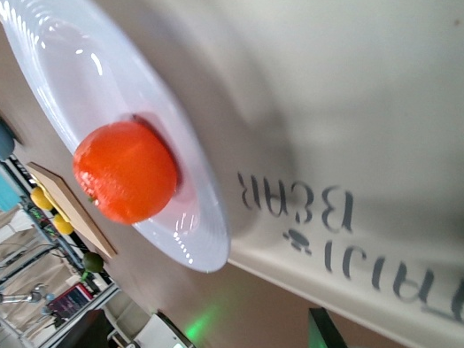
- Please estimate how far the plate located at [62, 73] lies ahead of the gripper tips along its pointing axis.
Options: 2.3 cm | 1.0 cm | 5.0 cm | 11.0 cm
- 11.0 cm
- Which way should I jog the tool to line it up with the plate, left or right?
Options: left | right
- left
- I'd like the distance from the camera to the orange.
Options: 22.7 cm | 5.3 cm | 2.6 cm | 11.0 cm
- 22.7 cm
- Does the orange appear on the right-hand side relative to the gripper?
Options: No | Yes
- No
